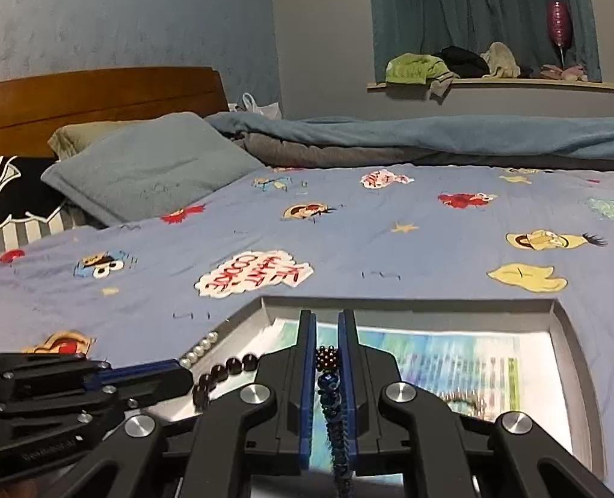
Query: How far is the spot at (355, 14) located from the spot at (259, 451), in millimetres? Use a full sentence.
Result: Measured point to point, the spot at (355, 14) and the spot at (259, 451) are 2545 mm apart.
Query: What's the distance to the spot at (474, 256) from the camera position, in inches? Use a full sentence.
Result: Relative to the camera, the spot at (474, 256) sits at a depth of 18.1 in.
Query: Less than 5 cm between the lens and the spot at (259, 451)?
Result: No.
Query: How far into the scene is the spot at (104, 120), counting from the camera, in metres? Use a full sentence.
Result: The range from the camera to the spot at (104, 120) is 1.237 m.
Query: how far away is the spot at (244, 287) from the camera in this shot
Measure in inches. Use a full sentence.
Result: The spot at (244, 287) lies at roughly 18.7 in from the camera.
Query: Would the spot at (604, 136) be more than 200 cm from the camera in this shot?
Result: No.
